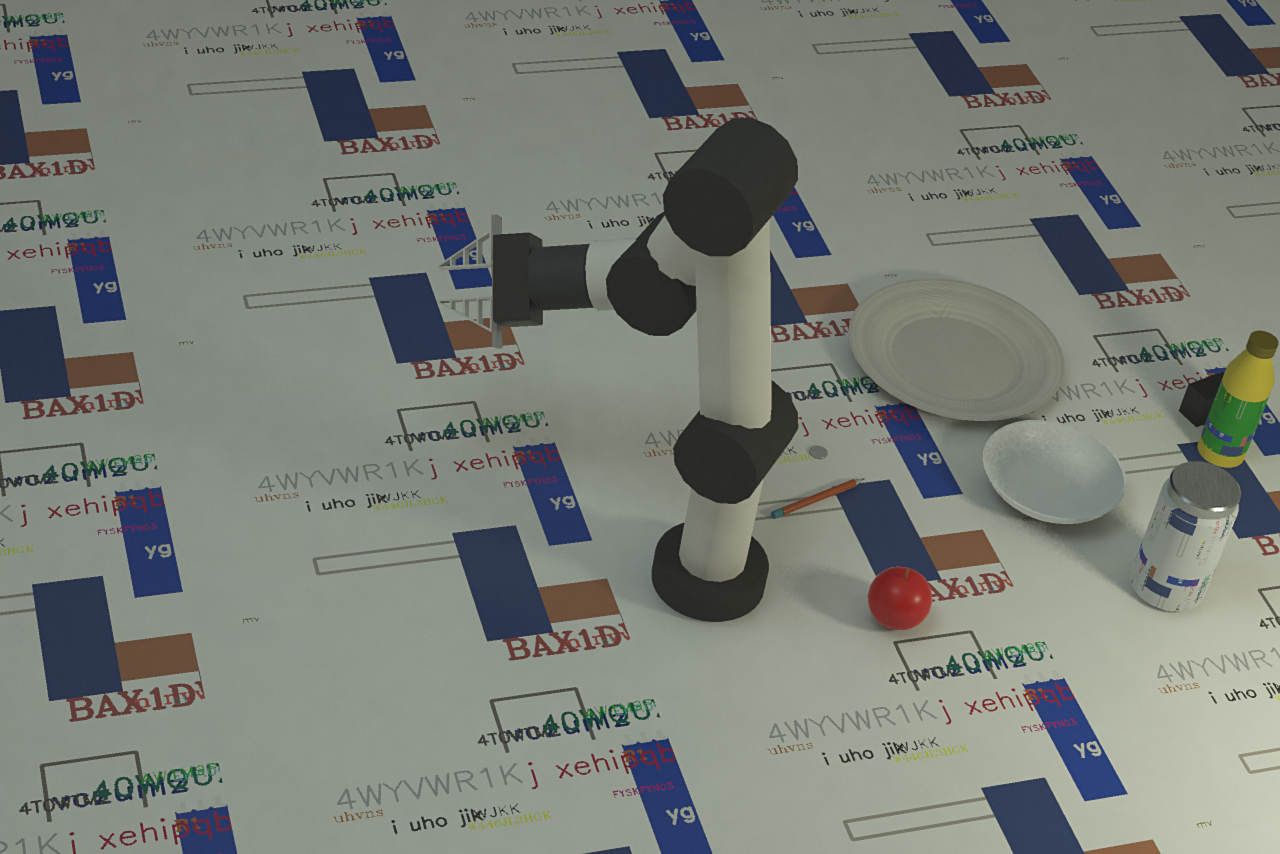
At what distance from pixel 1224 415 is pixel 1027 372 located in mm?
220

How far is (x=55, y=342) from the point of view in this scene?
2413mm

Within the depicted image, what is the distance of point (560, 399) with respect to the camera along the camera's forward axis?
96.11 inches

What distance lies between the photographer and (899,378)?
2.52m

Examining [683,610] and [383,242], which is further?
[383,242]

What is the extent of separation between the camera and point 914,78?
117.13 inches

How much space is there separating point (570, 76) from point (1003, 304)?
629 millimetres

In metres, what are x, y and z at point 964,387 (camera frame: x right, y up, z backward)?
(0.349, 0.043, -2.528)

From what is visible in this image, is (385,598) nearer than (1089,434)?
Yes

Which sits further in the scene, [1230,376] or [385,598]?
[1230,376]

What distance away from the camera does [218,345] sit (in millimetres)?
2440

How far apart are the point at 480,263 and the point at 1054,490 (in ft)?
2.15

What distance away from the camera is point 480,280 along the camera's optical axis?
2571 millimetres

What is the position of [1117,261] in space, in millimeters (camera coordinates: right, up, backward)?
(557, 193, -2737)

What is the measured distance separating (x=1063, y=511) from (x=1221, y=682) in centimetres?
25.0

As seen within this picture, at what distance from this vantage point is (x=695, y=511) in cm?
218.1

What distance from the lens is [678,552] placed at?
224.5cm

